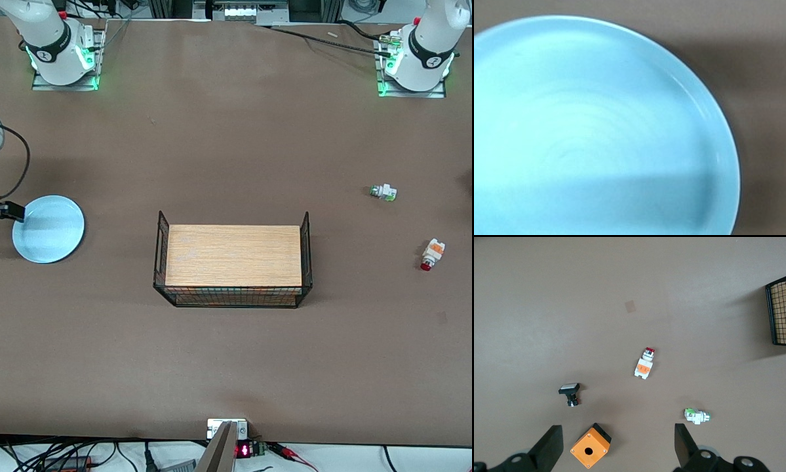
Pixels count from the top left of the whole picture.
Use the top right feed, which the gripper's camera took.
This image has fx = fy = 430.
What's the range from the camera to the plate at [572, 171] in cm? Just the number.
26.0
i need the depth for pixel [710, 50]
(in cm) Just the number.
22.9
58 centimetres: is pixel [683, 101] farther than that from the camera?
no
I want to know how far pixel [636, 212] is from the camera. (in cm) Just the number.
26.0
